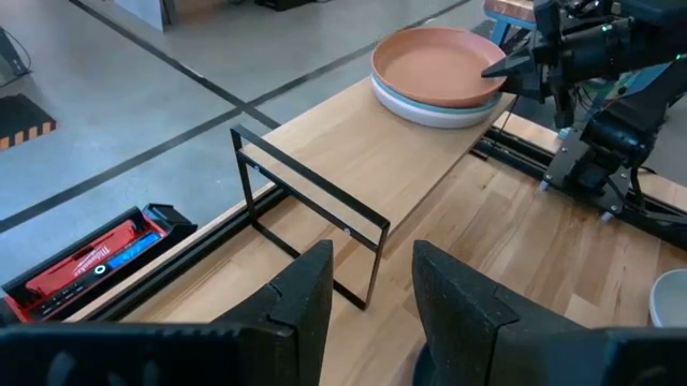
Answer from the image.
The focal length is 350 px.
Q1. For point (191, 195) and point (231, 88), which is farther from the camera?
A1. I'd go with point (231, 88).

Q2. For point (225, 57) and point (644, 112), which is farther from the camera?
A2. I'd go with point (225, 57).

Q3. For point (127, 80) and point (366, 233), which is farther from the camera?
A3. I'd go with point (127, 80).

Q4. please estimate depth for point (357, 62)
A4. It's about 2.82 m away.

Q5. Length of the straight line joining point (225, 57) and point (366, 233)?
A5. Around 2.80 m, point to point.

